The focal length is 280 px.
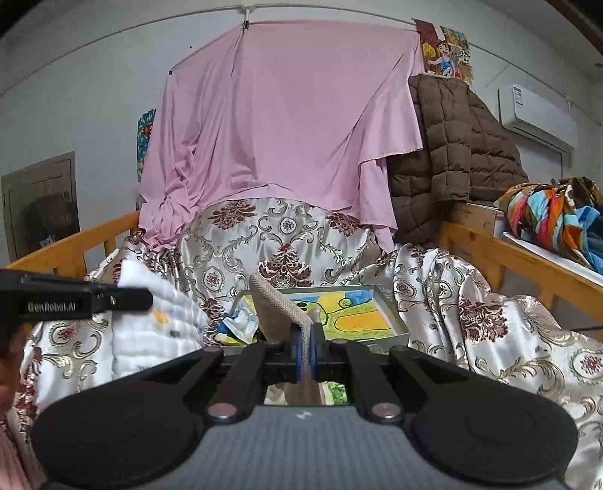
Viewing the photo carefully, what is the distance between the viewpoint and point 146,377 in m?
0.068

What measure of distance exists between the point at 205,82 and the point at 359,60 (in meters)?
0.727

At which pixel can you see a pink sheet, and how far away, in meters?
(286, 124), 1.108 meters

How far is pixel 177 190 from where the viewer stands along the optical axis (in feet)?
3.518

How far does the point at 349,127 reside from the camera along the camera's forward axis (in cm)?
112.5

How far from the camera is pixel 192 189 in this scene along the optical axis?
1.090 meters

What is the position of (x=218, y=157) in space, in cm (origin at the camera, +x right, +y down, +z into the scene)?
(-38.4, -46.6, 113.1)

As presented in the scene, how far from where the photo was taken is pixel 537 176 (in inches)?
51.85

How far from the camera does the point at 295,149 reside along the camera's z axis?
44.52 inches

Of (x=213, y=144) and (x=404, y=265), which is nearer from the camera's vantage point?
(x=404, y=265)

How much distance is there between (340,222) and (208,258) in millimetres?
421

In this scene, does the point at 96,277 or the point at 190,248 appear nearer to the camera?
the point at 96,277

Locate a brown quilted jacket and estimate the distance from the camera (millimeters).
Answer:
(448,158), 728 millimeters

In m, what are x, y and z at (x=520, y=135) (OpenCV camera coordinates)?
(1.353, -0.799, 1.229)

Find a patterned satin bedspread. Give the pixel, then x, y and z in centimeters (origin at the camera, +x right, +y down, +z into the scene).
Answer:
(263, 241), at (-12.1, -6.2, 80.1)

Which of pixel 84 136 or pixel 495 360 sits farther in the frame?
pixel 84 136

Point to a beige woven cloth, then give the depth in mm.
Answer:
(273, 308), 141 mm

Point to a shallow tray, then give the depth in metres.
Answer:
(388,305), 0.602 metres

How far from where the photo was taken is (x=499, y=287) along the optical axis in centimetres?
57.9

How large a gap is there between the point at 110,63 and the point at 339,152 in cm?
137.9

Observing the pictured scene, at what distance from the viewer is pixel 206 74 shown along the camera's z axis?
3.377ft

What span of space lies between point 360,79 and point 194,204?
0.932m
